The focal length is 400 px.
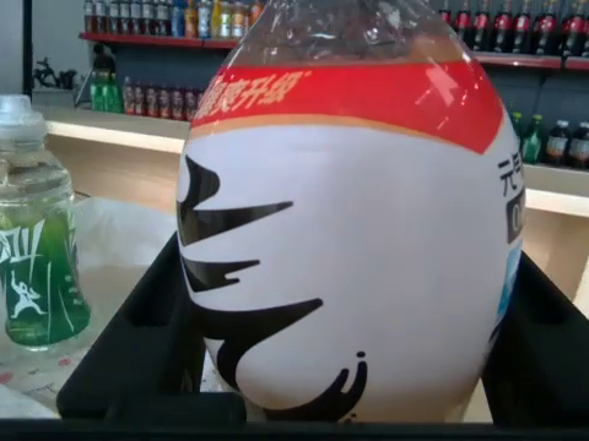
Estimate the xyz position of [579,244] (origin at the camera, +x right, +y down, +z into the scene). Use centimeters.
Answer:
(30.9, 2.6, 42.5)

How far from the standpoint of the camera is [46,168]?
1.088ft

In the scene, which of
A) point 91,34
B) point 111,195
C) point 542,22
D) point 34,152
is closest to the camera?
point 34,152

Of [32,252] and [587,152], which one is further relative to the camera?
[587,152]

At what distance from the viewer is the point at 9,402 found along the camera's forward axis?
0.332 m

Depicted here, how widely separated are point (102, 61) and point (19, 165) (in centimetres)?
202.3

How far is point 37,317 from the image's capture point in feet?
1.193

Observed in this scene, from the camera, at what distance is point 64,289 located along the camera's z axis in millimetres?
369

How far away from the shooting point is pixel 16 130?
1.043ft

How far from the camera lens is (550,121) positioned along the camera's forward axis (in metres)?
1.702

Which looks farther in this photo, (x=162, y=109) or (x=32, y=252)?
(x=162, y=109)

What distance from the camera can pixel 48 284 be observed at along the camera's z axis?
14.14 inches

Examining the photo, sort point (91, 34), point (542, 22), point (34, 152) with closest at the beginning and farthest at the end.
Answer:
point (34, 152)
point (542, 22)
point (91, 34)

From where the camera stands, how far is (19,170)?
31.8 cm

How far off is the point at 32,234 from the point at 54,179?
49mm

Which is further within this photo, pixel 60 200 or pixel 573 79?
pixel 573 79

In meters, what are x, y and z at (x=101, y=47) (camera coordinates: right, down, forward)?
(-0.966, -0.871, 2.035)

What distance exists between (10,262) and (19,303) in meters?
0.039

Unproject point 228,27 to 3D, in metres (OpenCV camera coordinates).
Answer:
(-0.298, -0.885, 1.846)

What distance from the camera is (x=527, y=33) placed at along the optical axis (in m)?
1.563

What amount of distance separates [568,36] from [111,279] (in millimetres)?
1789

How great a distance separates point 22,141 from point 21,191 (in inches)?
1.57

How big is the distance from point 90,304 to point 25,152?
0.585 ft
